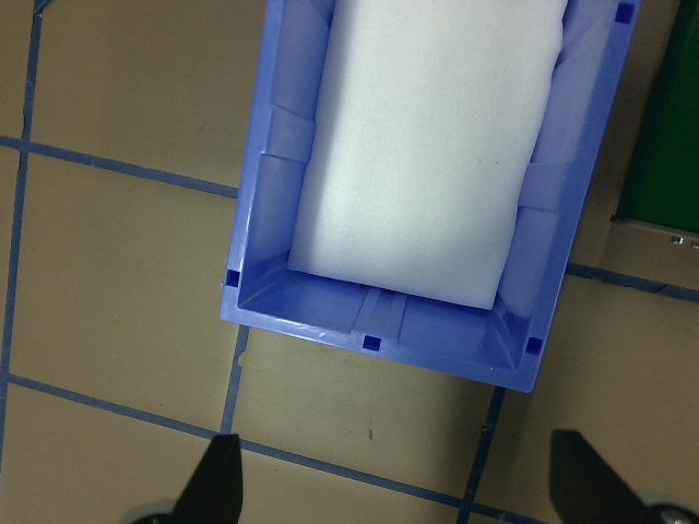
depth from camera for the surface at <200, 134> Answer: about 0.450 m
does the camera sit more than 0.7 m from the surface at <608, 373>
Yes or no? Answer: no
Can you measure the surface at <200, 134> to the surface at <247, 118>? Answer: about 0.046 m
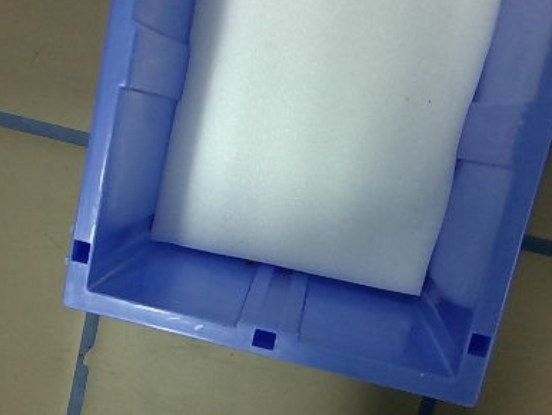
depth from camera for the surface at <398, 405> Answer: about 0.450 m
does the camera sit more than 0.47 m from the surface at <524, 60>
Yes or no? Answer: no
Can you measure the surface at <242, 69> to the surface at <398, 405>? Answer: about 0.245 m
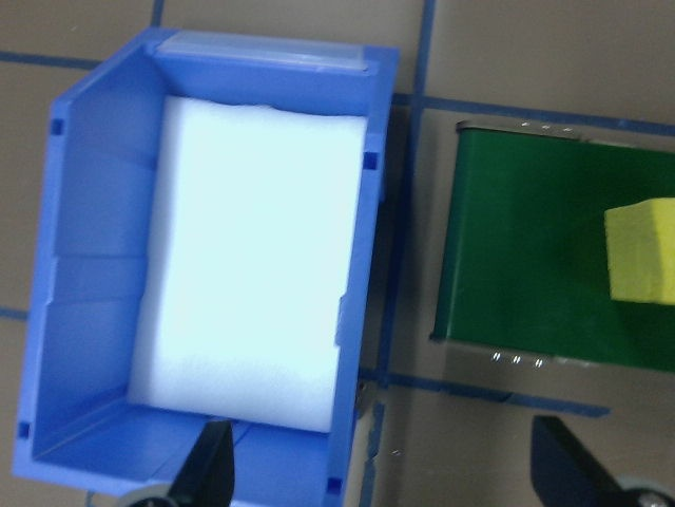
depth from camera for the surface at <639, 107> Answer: about 0.390 m
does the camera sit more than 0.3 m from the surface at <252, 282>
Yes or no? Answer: yes
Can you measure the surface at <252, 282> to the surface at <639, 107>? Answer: about 0.340 m
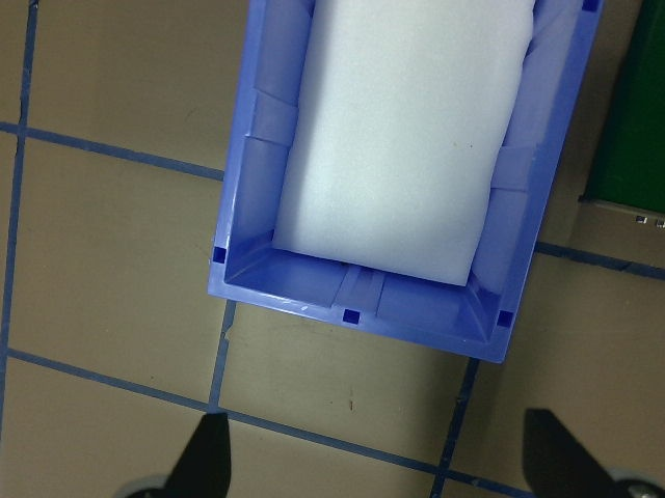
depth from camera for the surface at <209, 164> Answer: about 0.454 m
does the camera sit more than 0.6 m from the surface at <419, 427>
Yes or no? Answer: no
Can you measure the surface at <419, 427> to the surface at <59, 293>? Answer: about 0.392 m
